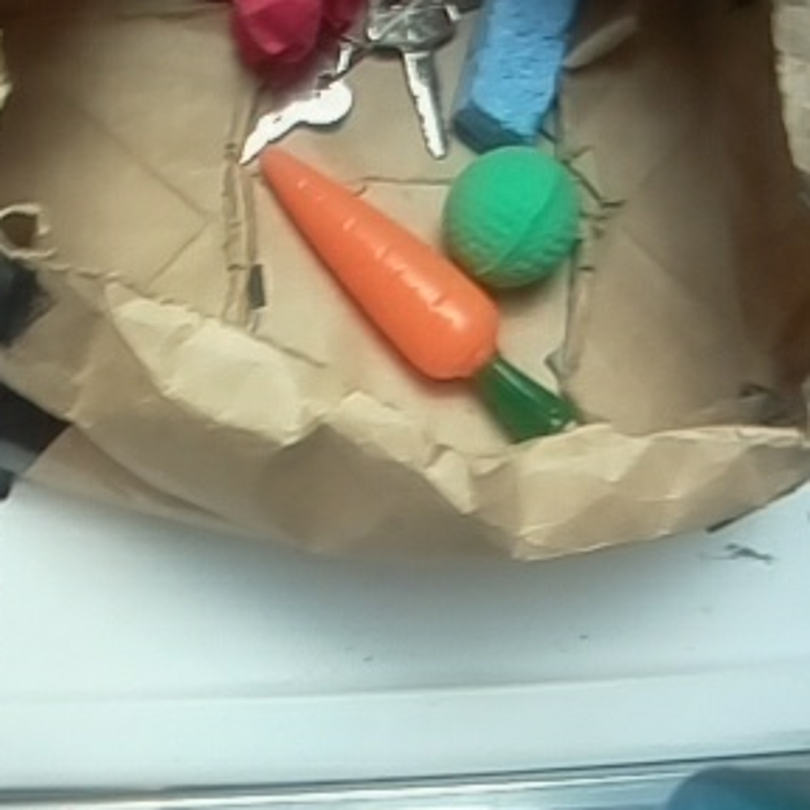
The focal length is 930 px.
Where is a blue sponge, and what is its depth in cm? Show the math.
Location: (502, 99)
Opposite edges: (477, 30), (564, 53)
Size in pixels = sqrt((564 - 477)^2 + (53 - 30)^2) = 90 px
Actual size ≈ 2.8 cm
Depth = focal length * actual size / size in pixels = 930 * 2.8 / 90 = 28.9 cm
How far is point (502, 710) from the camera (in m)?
0.287
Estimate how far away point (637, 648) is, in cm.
28.9
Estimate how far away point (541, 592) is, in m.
0.290
